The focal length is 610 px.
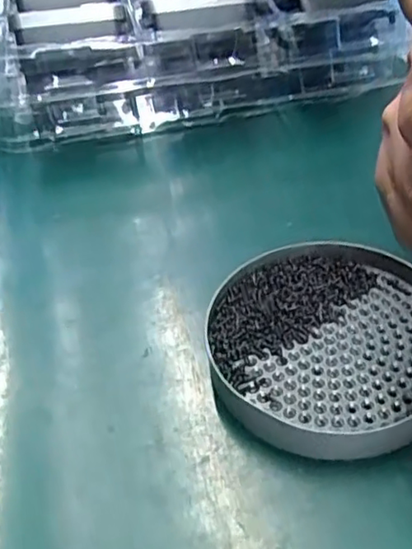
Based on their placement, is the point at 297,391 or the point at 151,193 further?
the point at 151,193

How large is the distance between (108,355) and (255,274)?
85 mm

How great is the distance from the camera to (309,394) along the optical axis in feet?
0.859

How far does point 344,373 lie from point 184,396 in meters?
0.074

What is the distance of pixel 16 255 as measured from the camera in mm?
356

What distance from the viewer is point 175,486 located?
24.5 centimetres

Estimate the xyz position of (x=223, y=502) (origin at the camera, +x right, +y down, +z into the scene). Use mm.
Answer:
(7, 92, 239)

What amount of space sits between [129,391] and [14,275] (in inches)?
4.18

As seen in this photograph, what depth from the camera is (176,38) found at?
39.7 cm

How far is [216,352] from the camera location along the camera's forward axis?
277 millimetres

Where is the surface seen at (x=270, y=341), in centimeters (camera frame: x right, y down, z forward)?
(3.0, 3.2, 28.2)

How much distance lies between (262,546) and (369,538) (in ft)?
0.133

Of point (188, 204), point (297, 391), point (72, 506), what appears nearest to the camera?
point (72, 506)

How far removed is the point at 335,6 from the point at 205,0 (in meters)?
0.087

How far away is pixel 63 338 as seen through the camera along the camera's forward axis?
31.1 cm

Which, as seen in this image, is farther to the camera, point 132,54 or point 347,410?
point 132,54

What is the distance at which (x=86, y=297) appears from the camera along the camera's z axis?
33.4 cm

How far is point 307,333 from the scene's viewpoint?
0.286 metres

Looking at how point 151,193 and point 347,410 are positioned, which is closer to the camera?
point 347,410

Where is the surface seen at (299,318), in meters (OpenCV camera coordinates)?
(0.045, 0.022, 0.292)

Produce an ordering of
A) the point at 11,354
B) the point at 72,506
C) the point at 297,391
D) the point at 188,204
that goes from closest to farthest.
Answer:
1. the point at 72,506
2. the point at 297,391
3. the point at 11,354
4. the point at 188,204

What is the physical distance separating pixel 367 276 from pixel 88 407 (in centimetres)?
15.4

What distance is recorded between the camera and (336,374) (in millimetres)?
269
